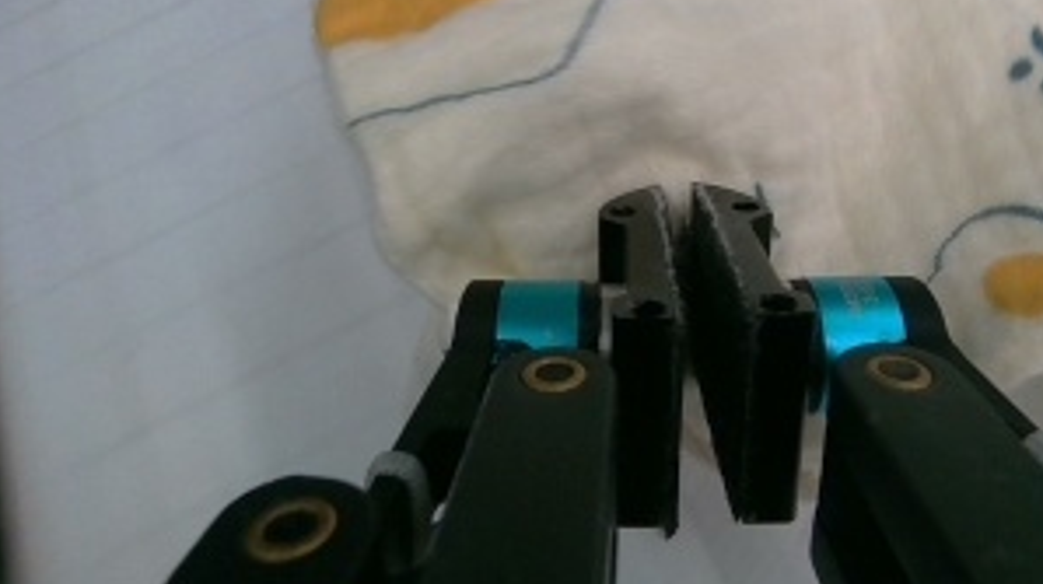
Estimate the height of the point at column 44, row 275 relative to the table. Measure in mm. 0
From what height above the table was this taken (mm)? 138
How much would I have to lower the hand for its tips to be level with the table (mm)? 31
